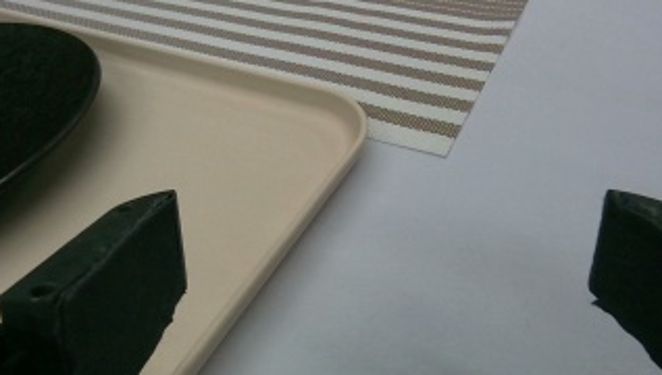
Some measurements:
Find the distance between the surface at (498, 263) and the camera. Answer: 15.9 centimeters
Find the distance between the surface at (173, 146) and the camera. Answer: 21.4 centimeters
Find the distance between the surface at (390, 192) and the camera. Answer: 18.8 centimeters
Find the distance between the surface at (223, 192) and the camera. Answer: 19.0 centimeters
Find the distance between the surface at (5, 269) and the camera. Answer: 16.7 centimeters
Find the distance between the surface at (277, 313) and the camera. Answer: 15.0 centimeters
